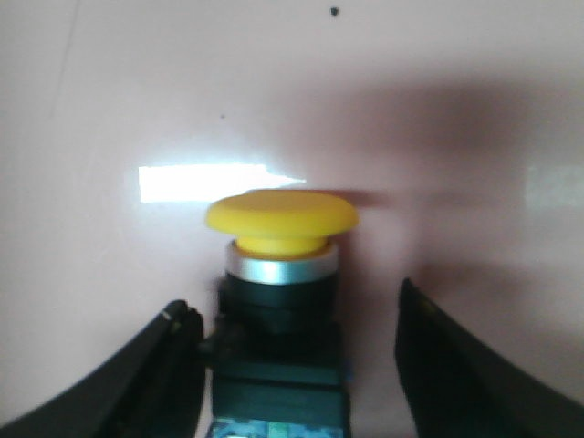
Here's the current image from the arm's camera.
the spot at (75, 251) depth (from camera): 14.7 centimetres
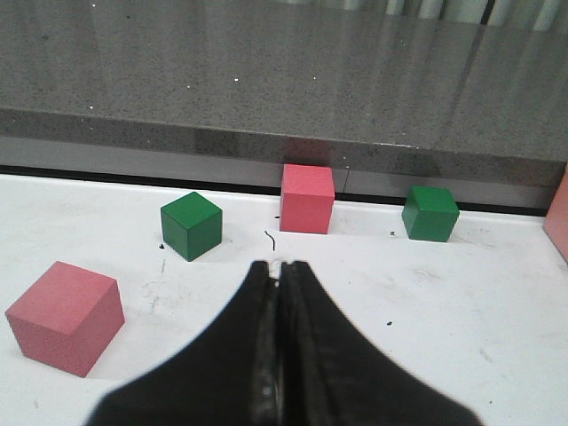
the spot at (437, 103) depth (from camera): 64.6 centimetres
